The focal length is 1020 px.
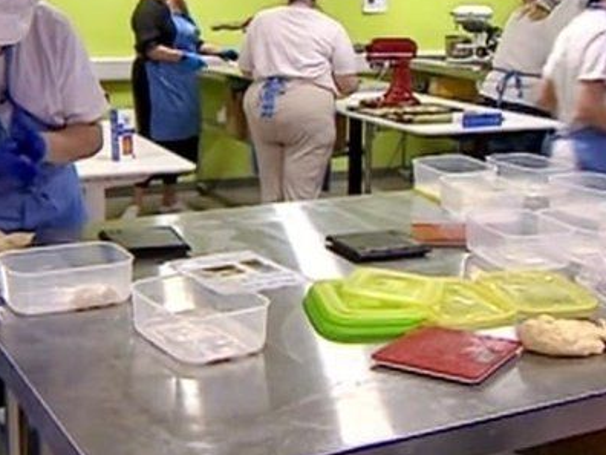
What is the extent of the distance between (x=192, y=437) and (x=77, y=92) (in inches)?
54.3

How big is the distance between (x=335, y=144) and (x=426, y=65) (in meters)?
1.64

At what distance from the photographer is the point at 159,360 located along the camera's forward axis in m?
1.49

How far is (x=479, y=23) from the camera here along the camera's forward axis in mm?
7263

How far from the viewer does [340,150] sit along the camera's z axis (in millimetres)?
6352

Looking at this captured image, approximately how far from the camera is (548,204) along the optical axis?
2.18 metres

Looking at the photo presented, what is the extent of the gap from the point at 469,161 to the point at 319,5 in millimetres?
4913

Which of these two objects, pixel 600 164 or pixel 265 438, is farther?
pixel 600 164

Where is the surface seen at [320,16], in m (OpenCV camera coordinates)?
(0.09, -1.08, 5.15)

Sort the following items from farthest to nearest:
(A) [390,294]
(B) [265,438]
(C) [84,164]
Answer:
1. (C) [84,164]
2. (A) [390,294]
3. (B) [265,438]

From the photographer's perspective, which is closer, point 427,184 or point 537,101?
point 427,184

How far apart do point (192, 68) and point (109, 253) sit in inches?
169

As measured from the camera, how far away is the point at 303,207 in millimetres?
2472

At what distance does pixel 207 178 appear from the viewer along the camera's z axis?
24.2 feet

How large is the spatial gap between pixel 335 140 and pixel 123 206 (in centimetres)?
167

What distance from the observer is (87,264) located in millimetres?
1847

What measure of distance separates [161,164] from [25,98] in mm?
1721

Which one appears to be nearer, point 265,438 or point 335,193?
point 265,438

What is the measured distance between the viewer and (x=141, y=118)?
620cm

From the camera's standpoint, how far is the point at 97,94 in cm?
247

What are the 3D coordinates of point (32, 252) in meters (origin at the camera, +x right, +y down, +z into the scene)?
(-0.50, 0.05, 1.89)

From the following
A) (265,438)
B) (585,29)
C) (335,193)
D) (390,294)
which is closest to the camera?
(265,438)

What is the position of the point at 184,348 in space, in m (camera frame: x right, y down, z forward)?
(-0.18, 0.18, 1.51)
